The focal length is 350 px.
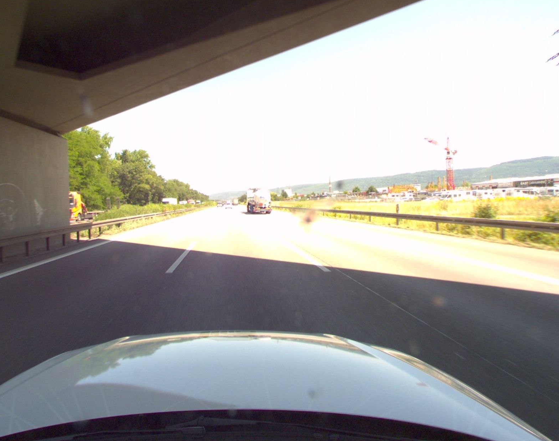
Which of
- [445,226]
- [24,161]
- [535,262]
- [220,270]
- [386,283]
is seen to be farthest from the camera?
[445,226]

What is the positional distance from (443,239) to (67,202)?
15.7 meters

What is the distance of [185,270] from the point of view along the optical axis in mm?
7566

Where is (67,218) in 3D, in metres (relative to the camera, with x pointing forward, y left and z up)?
(14.24, 9.60, 0.06)

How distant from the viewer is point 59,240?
1354 centimetres

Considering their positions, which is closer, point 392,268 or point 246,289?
point 246,289

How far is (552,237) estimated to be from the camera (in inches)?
596

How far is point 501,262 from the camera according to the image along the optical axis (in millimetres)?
9208

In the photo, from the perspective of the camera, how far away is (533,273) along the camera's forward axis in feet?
27.4

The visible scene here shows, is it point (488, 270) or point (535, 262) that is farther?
point (535, 262)

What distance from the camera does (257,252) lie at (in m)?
10.6

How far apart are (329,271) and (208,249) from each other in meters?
4.75

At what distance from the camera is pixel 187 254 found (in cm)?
999

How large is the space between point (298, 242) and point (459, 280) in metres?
6.35

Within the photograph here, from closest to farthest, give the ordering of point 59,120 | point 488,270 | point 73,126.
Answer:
point 488,270 → point 59,120 → point 73,126

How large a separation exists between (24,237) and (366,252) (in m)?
10.5

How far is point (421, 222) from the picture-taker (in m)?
22.7

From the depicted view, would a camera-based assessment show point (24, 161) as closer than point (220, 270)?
No

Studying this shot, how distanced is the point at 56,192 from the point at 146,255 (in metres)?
6.91

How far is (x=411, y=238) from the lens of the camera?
14.7m

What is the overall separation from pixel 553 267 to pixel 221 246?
8.58 metres

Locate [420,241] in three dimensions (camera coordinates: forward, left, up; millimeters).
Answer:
(13716, -4939, -711)

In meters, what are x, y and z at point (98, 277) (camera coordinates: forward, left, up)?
(6.72, 3.77, -1.17)
